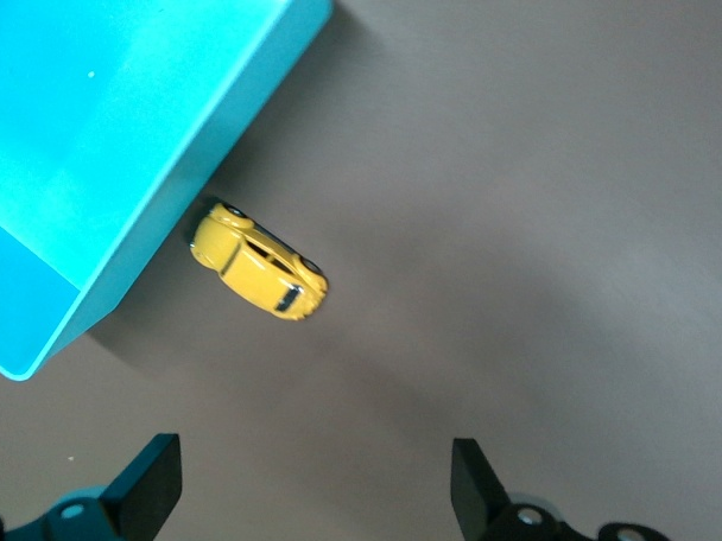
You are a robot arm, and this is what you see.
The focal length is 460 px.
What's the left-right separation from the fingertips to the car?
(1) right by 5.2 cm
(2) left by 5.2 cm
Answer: 2
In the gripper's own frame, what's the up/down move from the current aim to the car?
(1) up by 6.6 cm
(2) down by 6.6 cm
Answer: 1
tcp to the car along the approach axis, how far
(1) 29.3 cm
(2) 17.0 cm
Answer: 2
